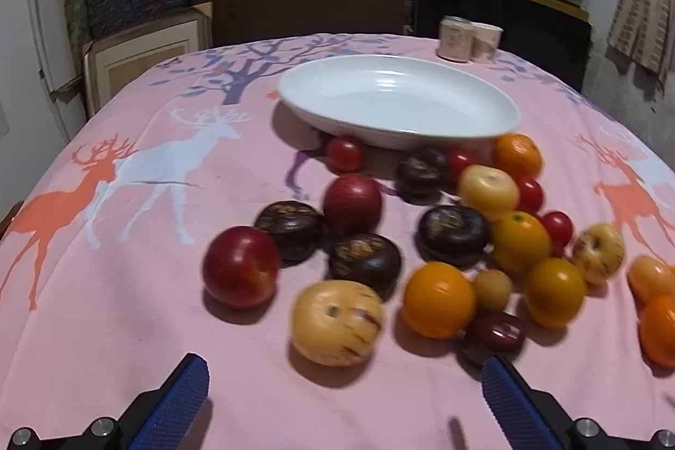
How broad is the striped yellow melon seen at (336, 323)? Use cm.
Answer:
3.9cm
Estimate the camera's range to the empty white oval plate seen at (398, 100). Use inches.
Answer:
13.5in
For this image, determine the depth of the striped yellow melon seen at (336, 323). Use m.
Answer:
0.131m
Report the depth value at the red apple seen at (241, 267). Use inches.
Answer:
5.9in
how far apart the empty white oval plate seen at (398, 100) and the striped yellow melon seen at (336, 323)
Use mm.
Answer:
306mm
